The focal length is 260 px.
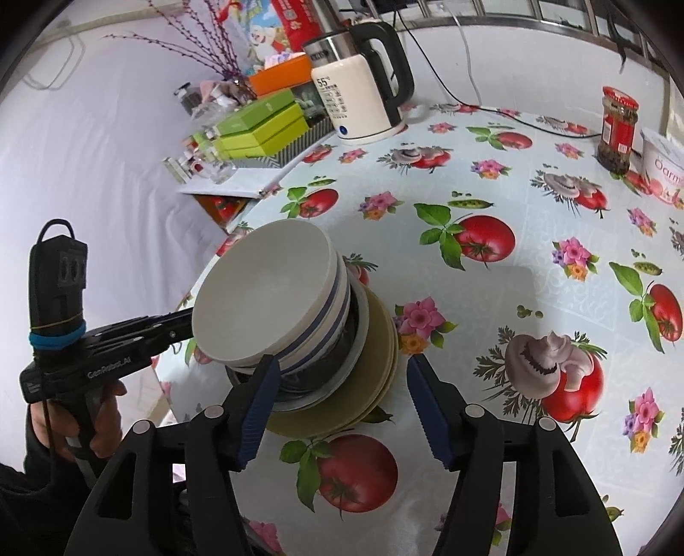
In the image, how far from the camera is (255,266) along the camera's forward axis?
17.9 cm

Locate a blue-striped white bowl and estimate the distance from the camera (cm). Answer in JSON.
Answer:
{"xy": [324, 324], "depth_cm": 14.0}

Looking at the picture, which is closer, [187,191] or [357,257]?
[357,257]

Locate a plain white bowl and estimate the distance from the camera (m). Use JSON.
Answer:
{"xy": [260, 291], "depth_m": 0.165}

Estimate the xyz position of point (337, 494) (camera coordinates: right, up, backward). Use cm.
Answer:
(-0.3, -16.0, -16.2)

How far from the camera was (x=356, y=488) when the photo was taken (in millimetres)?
161

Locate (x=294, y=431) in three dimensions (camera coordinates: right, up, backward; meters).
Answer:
(-0.035, -0.104, -0.175)

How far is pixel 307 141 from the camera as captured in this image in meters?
0.535

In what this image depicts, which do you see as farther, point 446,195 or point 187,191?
point 187,191

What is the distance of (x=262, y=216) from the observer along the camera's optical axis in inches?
16.64

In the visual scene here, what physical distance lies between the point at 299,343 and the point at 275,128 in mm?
557

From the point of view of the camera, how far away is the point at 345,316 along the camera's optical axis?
0.507ft

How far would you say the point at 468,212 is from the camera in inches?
10.46

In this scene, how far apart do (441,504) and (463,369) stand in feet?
0.353

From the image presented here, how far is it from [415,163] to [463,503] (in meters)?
0.404

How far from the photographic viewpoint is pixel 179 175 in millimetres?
868

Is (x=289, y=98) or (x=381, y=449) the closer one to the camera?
(x=381, y=449)

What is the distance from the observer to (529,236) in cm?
21.9

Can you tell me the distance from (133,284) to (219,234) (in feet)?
1.591
